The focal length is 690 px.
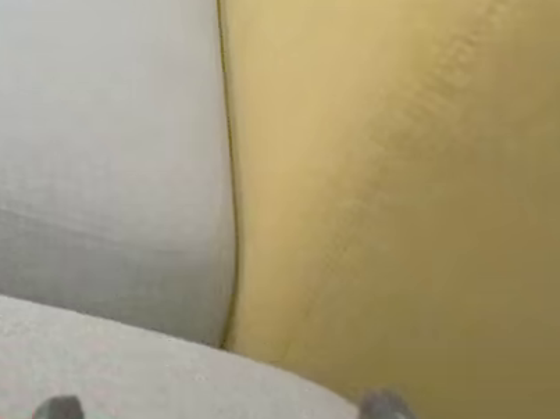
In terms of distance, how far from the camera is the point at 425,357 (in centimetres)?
49.0

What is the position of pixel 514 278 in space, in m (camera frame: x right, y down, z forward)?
(0.151, 0.045, 0.458)

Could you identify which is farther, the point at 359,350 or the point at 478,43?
the point at 359,350

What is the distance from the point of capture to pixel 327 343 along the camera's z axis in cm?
49.6

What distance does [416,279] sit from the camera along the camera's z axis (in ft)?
1.515

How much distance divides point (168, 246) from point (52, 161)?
10.8cm

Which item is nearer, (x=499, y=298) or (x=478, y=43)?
(x=478, y=43)

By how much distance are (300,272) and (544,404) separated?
0.212m

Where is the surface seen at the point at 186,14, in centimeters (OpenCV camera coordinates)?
(-12.1, -24.3, 93.3)

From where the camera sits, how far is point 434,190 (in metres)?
0.438

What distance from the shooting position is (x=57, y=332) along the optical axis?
36.8 cm

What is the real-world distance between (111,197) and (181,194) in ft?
0.222

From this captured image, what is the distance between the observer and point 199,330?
51.8 centimetres

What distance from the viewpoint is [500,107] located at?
41.4 cm

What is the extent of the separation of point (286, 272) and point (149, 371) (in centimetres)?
17.1

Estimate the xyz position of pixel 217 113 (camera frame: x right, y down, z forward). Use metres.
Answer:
(-0.066, -0.097, 0.741)

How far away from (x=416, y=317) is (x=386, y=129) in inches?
4.93

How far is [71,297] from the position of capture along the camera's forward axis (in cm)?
47.5

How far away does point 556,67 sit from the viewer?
404 millimetres

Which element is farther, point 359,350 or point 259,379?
point 359,350

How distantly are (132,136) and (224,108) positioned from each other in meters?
0.183
